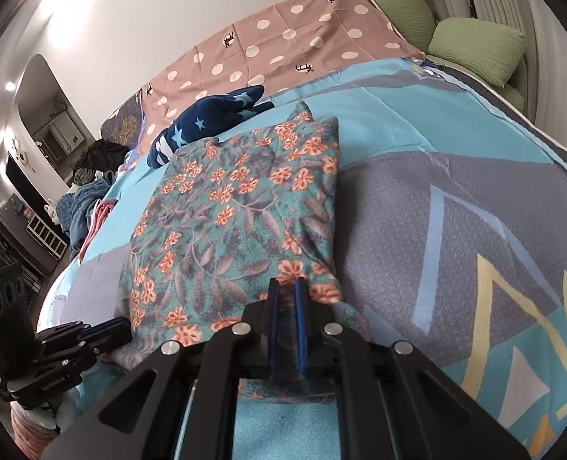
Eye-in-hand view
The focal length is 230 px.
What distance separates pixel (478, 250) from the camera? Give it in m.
0.095 metres
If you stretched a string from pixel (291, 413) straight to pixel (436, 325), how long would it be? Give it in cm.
8.1 centimetres
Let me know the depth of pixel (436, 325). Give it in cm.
8.5 centimetres
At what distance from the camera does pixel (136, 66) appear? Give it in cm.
99.6 centimetres
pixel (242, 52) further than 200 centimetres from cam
No
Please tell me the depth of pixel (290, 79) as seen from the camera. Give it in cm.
73.8 centimetres
